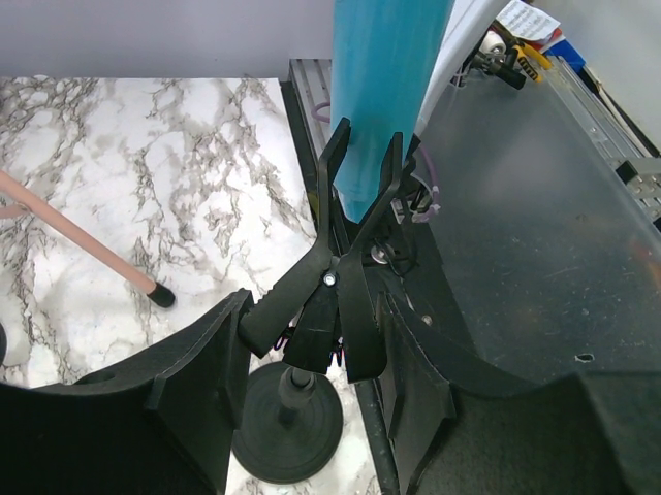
Query: Where does the rose-gold tripod leg at (x=157, y=293) sit laterally compared with the fingertips (millimetres)? Format: JSON Count right as positive.
Result: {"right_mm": -173}
Query: What's the depth of the rose-gold tripod leg at (x=157, y=293) in this frame (millimetres)? Format: JSON
Result: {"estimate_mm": 410}
